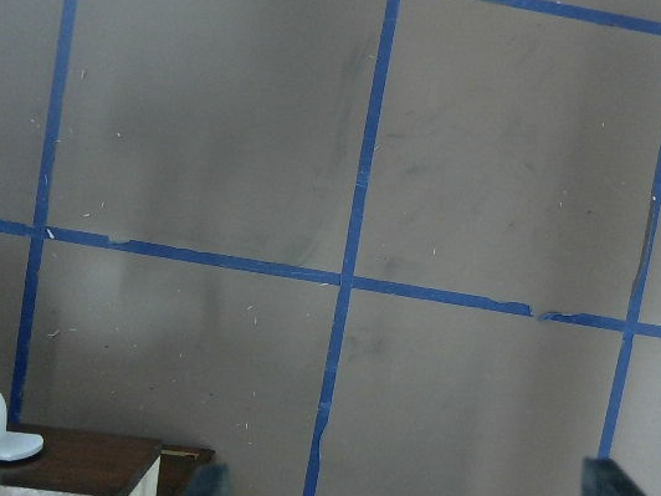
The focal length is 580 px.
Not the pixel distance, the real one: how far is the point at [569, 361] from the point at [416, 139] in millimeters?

Best guess: 218 millimetres.

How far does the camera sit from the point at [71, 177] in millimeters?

Somewhere near 454 millimetres.

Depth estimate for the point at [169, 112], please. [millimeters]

Close to 450 millimetres.

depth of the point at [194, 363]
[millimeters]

462 millimetres, roughly.

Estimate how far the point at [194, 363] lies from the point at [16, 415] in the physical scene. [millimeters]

147 millimetres or so.

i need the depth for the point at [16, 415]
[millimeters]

It's about 465 millimetres away.

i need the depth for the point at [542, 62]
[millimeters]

Its depth is about 446 millimetres.

